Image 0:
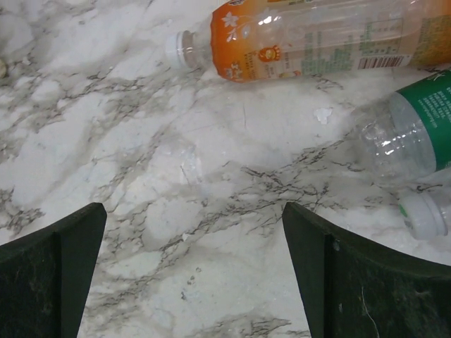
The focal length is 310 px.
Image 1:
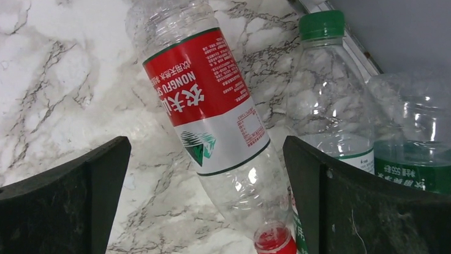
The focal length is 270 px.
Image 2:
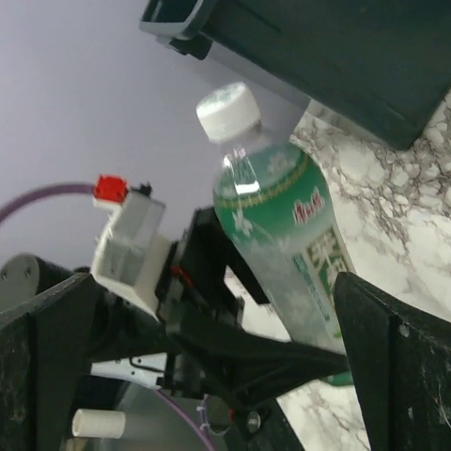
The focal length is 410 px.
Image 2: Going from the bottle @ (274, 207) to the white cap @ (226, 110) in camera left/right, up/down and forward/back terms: 0.9in to the left, 1.9in up and 0.3in back.
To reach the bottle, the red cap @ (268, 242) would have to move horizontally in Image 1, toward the left.
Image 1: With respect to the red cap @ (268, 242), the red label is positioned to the left in the frame.
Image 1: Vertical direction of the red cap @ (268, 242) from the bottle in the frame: down
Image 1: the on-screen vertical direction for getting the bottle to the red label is down
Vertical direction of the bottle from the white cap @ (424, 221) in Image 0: up
